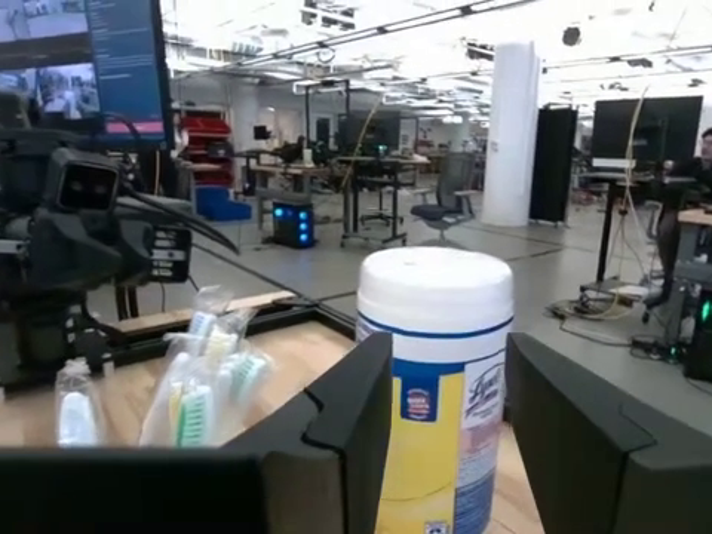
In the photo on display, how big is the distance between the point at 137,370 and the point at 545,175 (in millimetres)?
6102

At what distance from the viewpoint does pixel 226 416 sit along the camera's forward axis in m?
0.23

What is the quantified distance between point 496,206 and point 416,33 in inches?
92.48

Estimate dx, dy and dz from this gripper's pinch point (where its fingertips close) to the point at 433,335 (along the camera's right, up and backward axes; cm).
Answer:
(2.6, -2.2, -18.1)

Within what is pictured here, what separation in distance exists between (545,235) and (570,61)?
6.673ft

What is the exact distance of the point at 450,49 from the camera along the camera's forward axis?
19.202 feet

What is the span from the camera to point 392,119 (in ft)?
17.97

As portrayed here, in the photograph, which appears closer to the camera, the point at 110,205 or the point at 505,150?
the point at 110,205

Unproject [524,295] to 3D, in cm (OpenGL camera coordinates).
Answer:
(138.3, -23.8, -383.9)

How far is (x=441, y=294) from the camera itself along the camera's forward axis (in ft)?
0.94

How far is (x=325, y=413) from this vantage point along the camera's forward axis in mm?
68

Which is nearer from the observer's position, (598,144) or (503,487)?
(503,487)

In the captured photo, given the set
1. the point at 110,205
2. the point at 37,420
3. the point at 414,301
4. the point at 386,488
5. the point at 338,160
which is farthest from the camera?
the point at 338,160

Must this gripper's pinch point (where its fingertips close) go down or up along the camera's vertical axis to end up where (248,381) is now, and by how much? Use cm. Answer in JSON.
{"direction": "down", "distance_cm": 4.4}

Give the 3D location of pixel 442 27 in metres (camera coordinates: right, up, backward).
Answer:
(1.061, 2.913, -5.781)

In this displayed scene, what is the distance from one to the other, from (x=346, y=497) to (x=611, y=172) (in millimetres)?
3686

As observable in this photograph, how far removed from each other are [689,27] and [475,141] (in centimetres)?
253.6

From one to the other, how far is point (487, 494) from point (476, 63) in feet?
20.60

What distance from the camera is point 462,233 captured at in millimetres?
5833

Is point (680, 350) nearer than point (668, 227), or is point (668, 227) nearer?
point (680, 350)

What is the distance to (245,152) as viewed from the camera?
241.60 inches

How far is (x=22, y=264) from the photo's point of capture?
40.9 centimetres

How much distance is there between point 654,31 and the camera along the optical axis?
483.1 centimetres

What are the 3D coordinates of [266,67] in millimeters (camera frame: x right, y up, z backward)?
(-1082, 2440, -6027)

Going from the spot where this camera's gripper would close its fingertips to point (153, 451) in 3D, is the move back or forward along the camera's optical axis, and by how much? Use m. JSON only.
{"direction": "back", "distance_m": 0.070}

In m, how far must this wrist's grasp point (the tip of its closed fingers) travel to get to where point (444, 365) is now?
0.19

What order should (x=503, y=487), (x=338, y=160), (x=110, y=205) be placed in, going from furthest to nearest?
(x=338, y=160)
(x=110, y=205)
(x=503, y=487)
